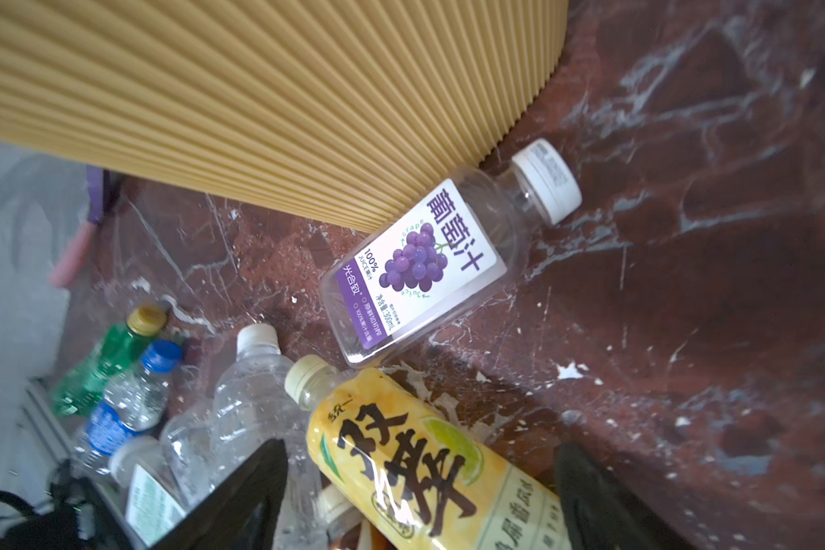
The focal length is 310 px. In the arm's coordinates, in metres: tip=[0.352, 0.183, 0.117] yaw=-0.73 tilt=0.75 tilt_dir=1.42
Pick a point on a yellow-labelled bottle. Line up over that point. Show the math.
Yellow-labelled bottle: pixel (435, 489)
Going straight down, the gripper lands at: (494, 387)
Offset right in the image ≈ -0.015 m
Offset up in the image ≈ -0.033 m
Image right, in the arm's axes = (cos(yaw), sin(yaw)) = (cos(-0.73), sin(-0.73)) = (0.745, -0.667)
Image up, in the arm's axes = (-sin(yaw), cos(yaw)) = (0.667, 0.745)
Move = offset right × image right + offset up × image up = -0.015 × (0.745, -0.667) + (-0.033) × (0.667, 0.745) = (-0.033, -0.015) m
Target = tip + move = (0.352, 0.183) + (-0.033, -0.015) = (0.319, 0.168) m
Length of the move = √((-0.033)² + (-0.015)²) = 0.036 m
Lined up to begin with (within 0.02 m)? 0.036 ≥ 0.02, so no
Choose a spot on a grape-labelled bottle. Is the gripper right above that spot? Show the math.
Grape-labelled bottle: pixel (444, 256)
Going straight down, the gripper lands at: (494, 387)
Offset right in the image ≈ -0.014 m
Offset up in the image ≈ 0.071 m
Image right, in the arm's axes = (cos(yaw), sin(yaw)) = (cos(-0.73), sin(-0.73)) = (0.745, -0.667)
Image up, in the arm's axes = (-sin(yaw), cos(yaw)) = (0.667, 0.745)
Move = offset right × image right + offset up × image up = -0.014 × (0.745, -0.667) + 0.071 × (0.667, 0.745) = (0.037, 0.062) m
Target = tip + move = (0.352, 0.183) + (0.037, 0.062) = (0.389, 0.245) m
Length of the move = √(0.037² + 0.062²) = 0.072 m
Lined up (within 0.02 m)? 0.072 ≥ 0.02, so no
